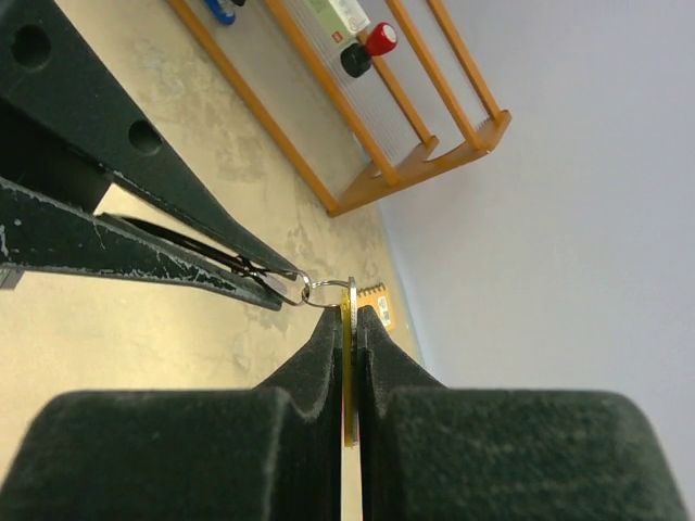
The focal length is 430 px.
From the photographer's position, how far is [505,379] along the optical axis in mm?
735

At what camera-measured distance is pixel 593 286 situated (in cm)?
61.3

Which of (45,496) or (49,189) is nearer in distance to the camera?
(45,496)

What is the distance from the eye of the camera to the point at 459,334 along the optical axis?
0.782m

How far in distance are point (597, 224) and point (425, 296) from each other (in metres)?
0.327

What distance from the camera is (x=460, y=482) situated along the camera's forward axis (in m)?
0.030

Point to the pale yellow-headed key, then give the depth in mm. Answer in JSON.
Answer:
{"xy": [349, 326], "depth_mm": 119}

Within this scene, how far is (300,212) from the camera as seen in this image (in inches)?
26.92

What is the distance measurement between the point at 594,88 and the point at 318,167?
42.1 centimetres

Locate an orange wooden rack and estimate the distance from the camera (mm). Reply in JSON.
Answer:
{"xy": [367, 145], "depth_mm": 590}

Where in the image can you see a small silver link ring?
(315, 286)

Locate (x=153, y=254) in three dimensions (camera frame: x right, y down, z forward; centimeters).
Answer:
(-5.7, -0.3, 12.1)

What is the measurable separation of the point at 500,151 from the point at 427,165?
159 mm

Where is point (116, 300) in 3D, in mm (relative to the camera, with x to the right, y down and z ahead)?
(-270, 38, 480)

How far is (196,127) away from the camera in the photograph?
0.586 meters

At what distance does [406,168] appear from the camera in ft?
2.045

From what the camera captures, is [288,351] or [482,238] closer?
[288,351]

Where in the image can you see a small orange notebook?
(376,302)

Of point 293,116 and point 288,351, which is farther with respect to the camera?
point 293,116

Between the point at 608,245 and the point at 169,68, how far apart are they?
65.2 centimetres

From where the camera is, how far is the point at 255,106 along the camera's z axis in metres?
0.642
